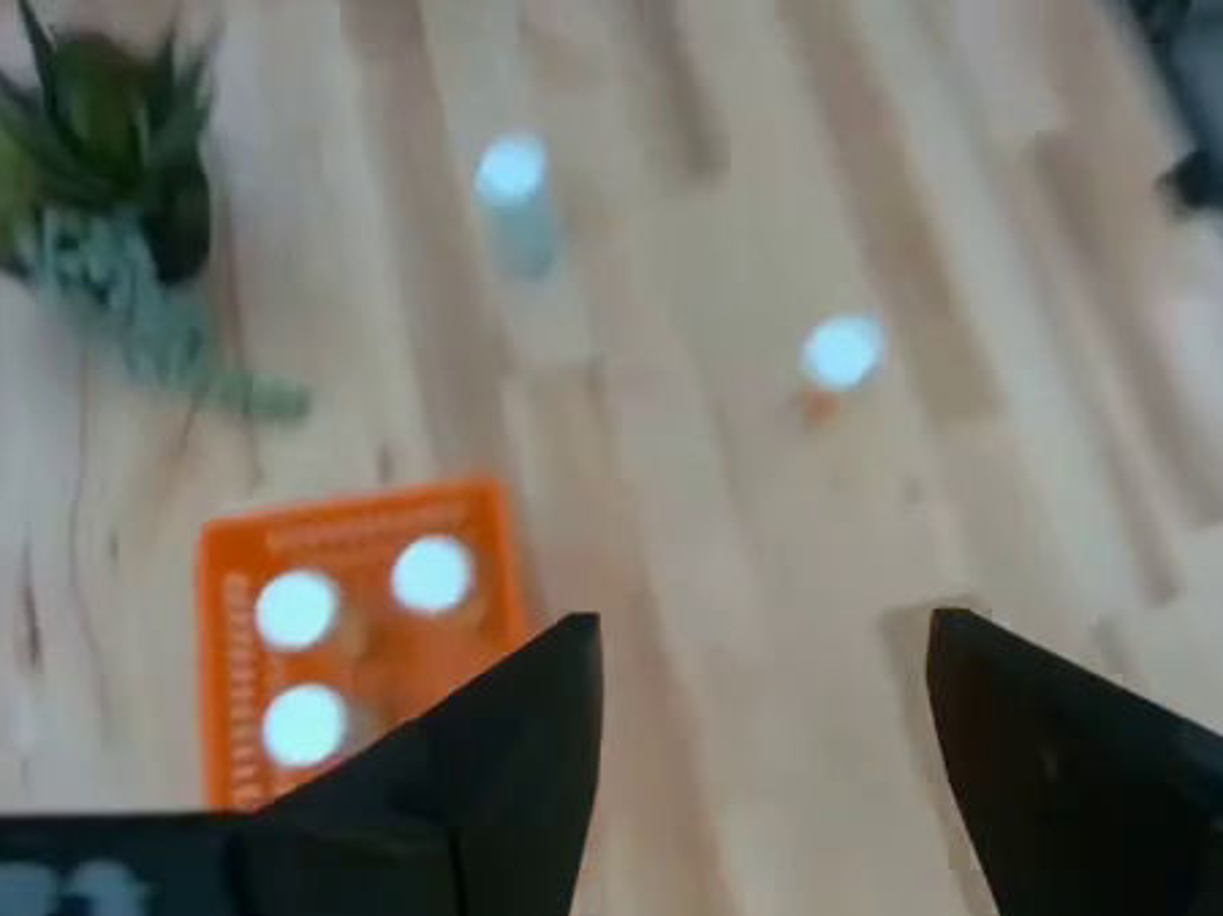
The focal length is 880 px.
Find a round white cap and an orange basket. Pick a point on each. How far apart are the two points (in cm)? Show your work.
Round white cap: at (297, 599), depth ≈ 30.4 cm
Orange basket: at (341, 539), depth ≈ 32.1 cm
Gap in the image plane ≈ 2.2 cm
Depth gap = 32.1 − 30.4 = 1.7 cm
Distance = √(gap in the image plane² + depth gap²) = √(2.2² + 1.7²) = 2.8 cm
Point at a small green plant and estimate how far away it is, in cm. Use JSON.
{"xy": [55, 164], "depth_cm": 32.7}
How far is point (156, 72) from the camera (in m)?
0.331
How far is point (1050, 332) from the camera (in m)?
0.419
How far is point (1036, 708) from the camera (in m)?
0.077
